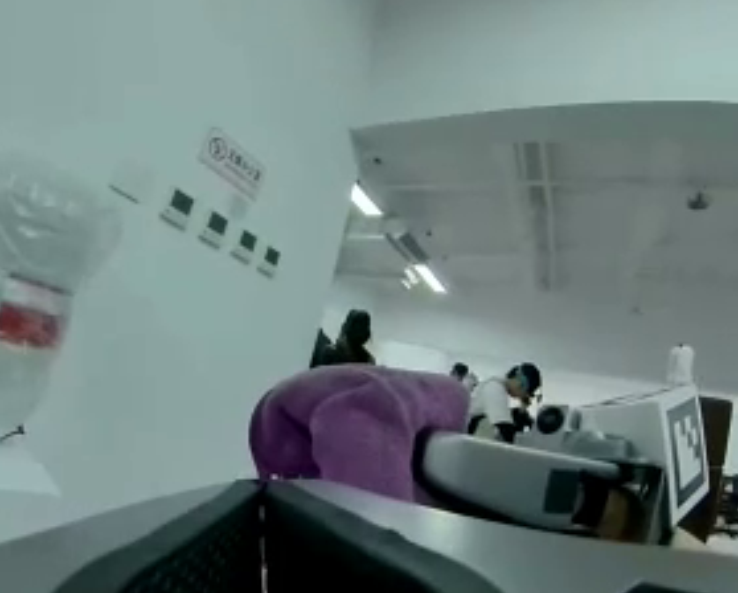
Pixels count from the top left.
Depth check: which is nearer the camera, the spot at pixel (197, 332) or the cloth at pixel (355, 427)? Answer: cloth at pixel (355, 427)
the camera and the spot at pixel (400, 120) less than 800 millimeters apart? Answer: No.
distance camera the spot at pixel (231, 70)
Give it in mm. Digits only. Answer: 971
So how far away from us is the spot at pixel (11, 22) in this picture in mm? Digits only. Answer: 454
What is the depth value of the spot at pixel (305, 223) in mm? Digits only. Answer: 1345
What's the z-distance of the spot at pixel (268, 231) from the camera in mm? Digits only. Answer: 1180
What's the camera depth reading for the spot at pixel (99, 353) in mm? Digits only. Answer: 721
